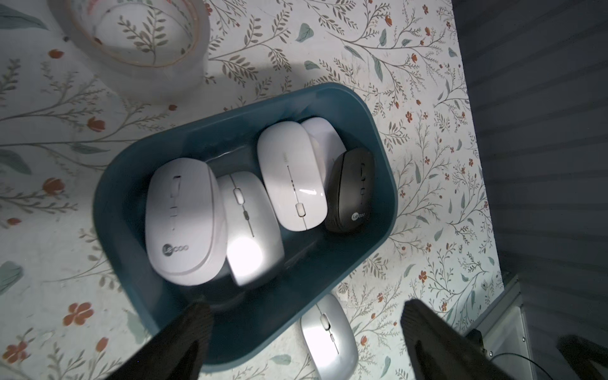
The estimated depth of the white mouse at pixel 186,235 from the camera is 16.0 cm.
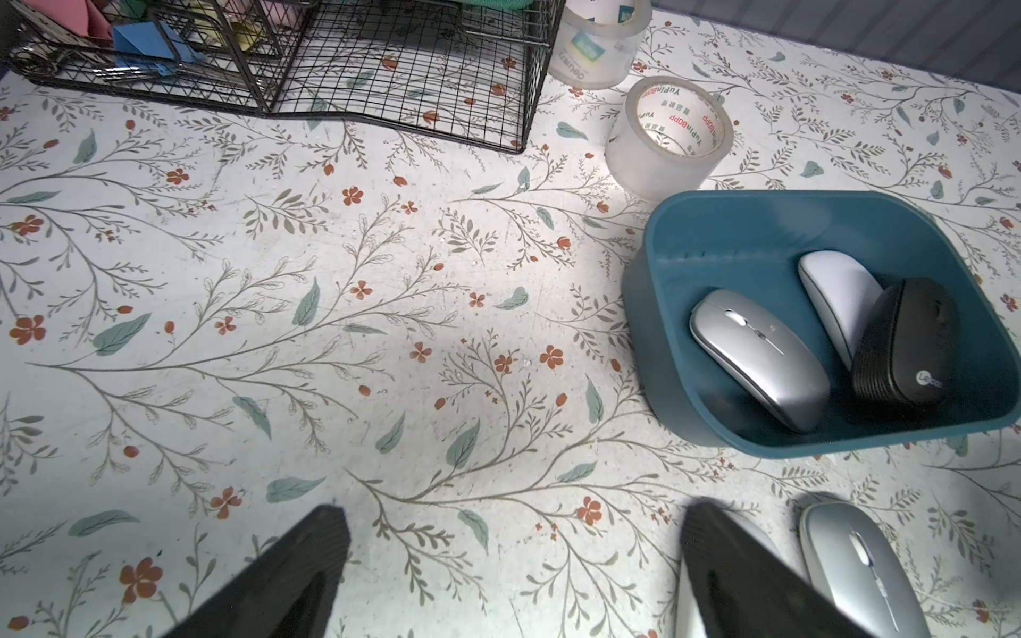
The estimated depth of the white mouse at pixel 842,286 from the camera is 28.7 cm.
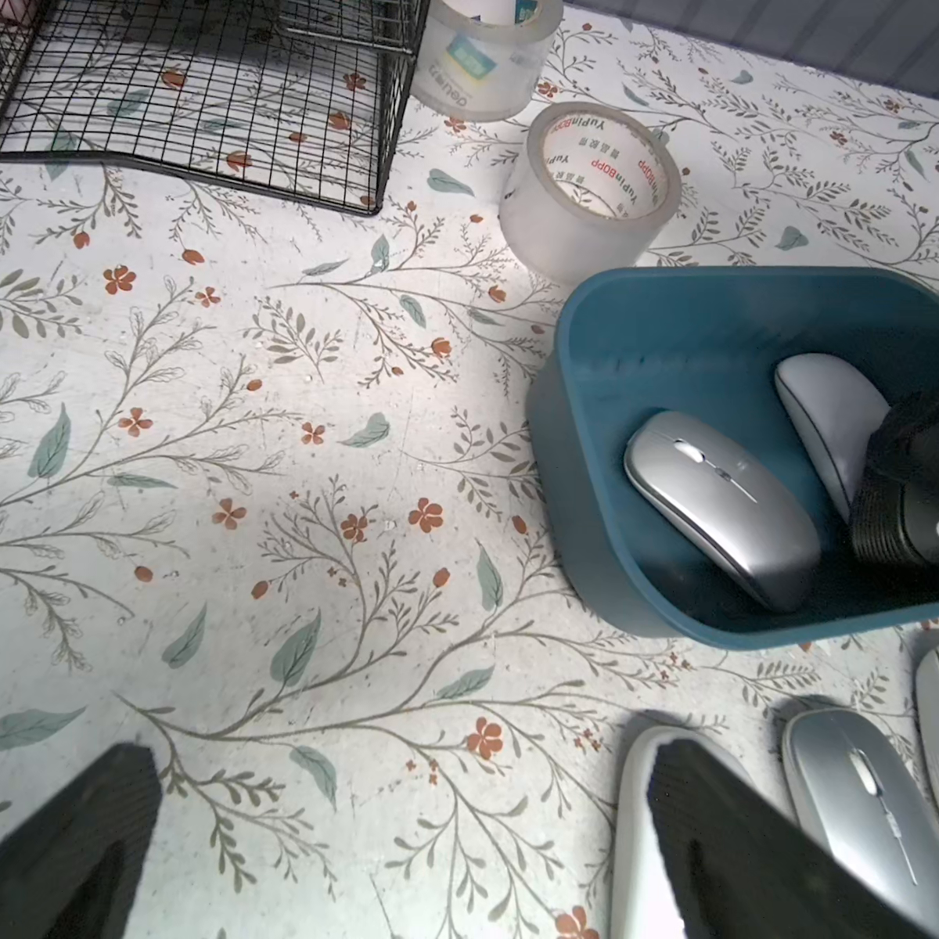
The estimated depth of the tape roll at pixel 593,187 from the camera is 35.3 cm.
